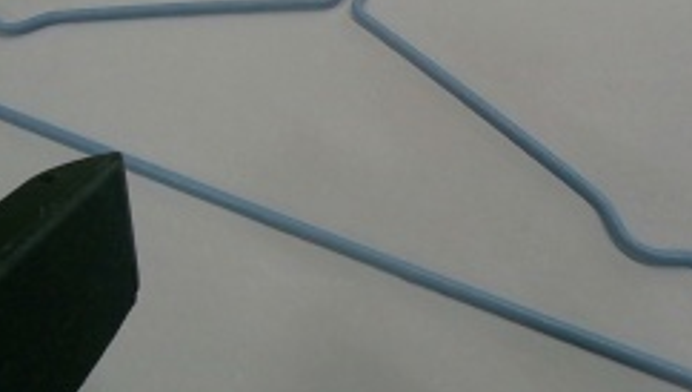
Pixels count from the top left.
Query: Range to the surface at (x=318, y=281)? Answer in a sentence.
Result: The camera sees the surface at (x=318, y=281) at a depth of 8.5 inches.
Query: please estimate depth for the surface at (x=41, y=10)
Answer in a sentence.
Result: The camera sees the surface at (x=41, y=10) at a depth of 11.0 inches.
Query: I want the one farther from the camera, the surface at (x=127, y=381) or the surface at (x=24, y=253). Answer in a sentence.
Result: Comparing the surface at (x=24, y=253) and the surface at (x=127, y=381), the more distant object is the surface at (x=127, y=381).
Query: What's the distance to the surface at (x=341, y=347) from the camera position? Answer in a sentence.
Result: The picture puts the surface at (x=341, y=347) at a depth of 8.1 inches.
